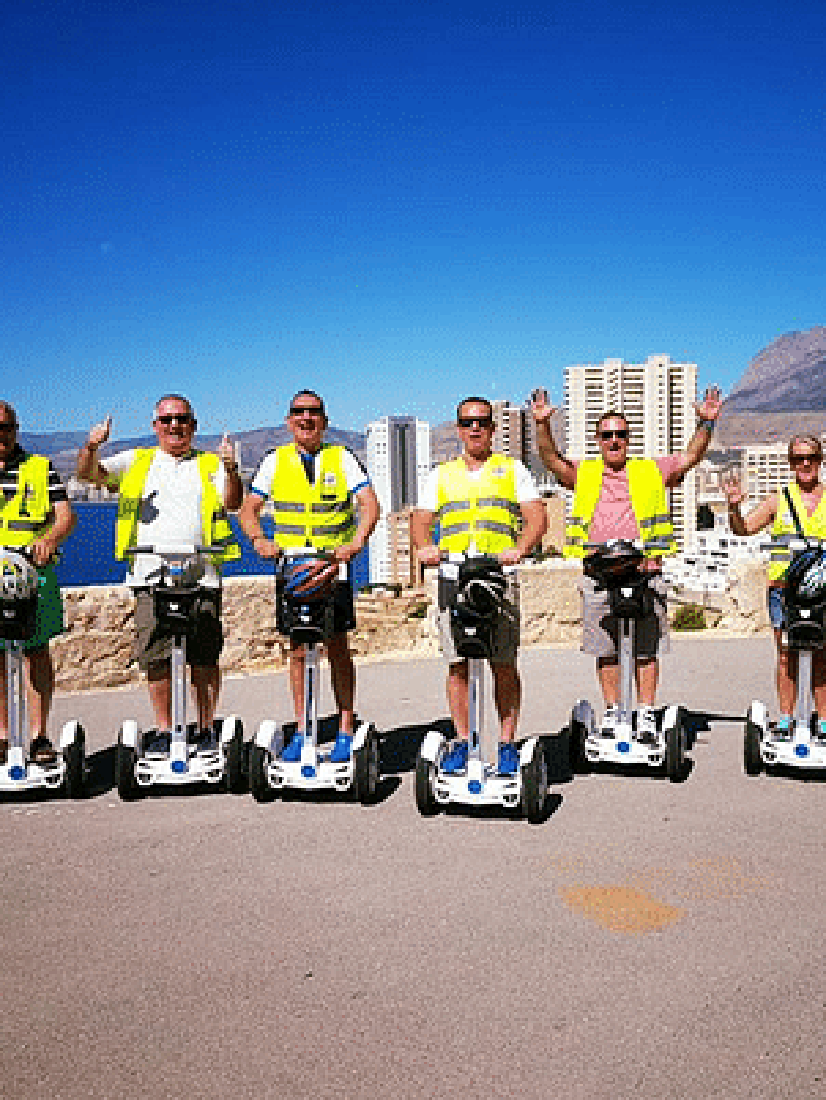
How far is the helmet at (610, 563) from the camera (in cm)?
617.6
